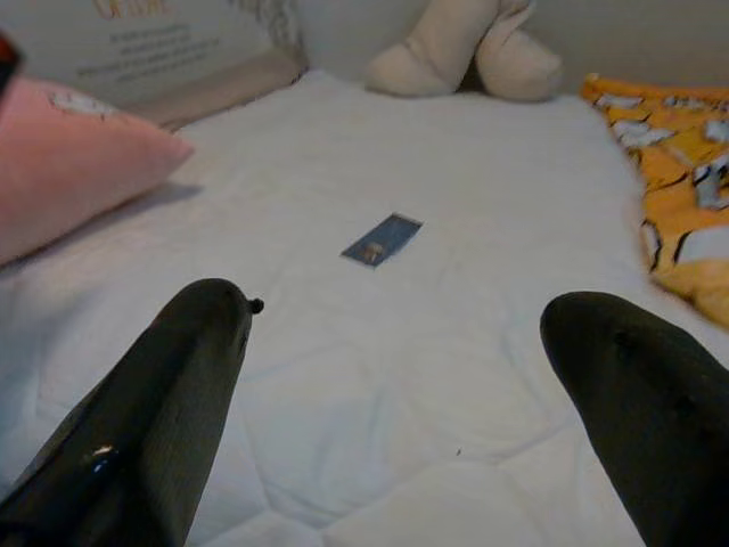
Measured from the camera, the farther of the small blue card at x=383, y=239 and the spot at x=261, y=399 is the small blue card at x=383, y=239.
A string stretched from the spot at x=316, y=243 to the small blue card at x=383, y=239 would measure 7.5 centimeters.
The straight-line distance between the spot at x=367, y=105 and the spot at x=394, y=115 is 9.3 centimeters.
From the lens, the spot at x=407, y=211 is about 58.8 centimeters away.
The spot at x=114, y=290 has a depth from the camera of 43.5 centimeters.
The range from the camera to the spot at x=316, y=243 is 51.4 centimeters.
Comparing the spot at x=401, y=496 with the spot at x=367, y=105, the nearer to the camera is the spot at x=401, y=496.
The spot at x=394, y=115 lies at roughly 94.6 centimeters from the camera.
